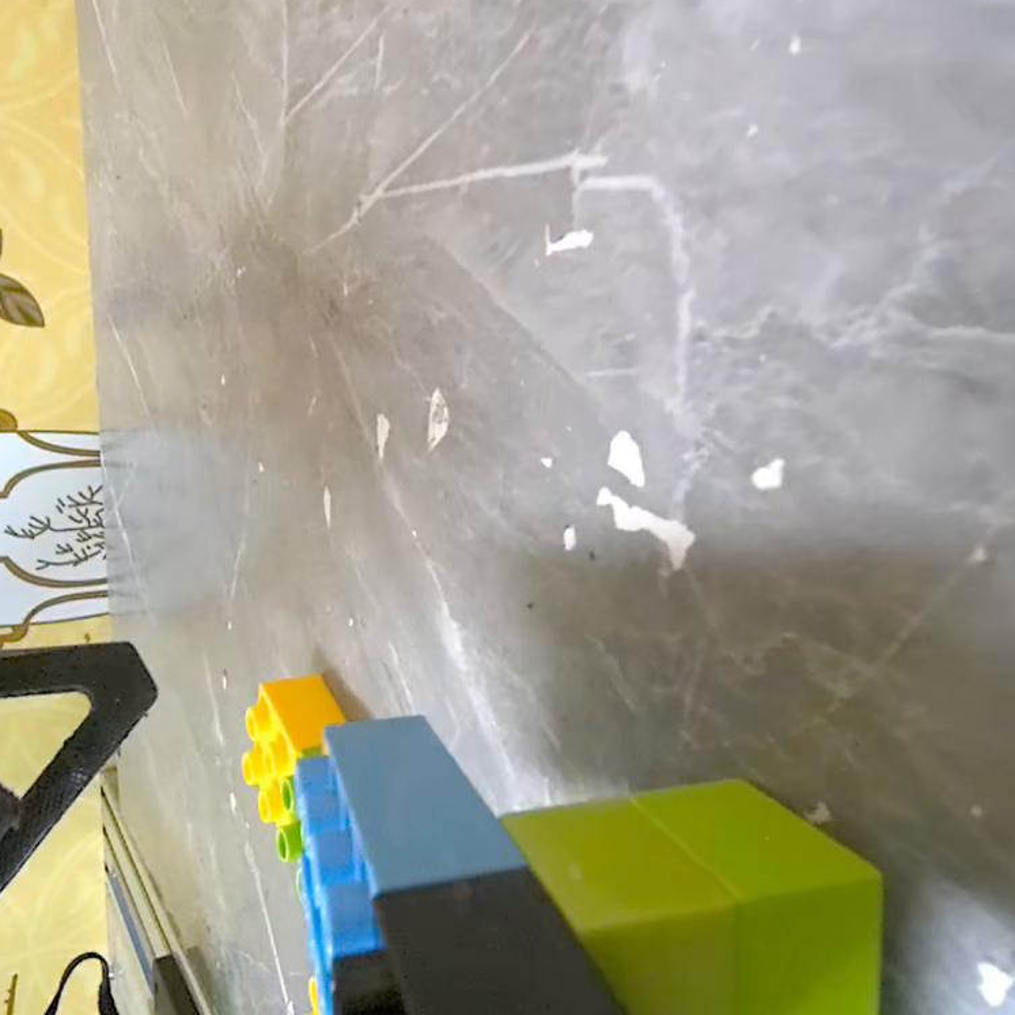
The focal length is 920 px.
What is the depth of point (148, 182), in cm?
41.3
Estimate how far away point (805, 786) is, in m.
0.128
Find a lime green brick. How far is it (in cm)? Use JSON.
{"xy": [802, 883], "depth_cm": 11.0}
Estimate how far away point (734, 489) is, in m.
0.136
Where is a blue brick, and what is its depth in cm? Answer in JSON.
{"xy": [431, 833], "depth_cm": 11.6}
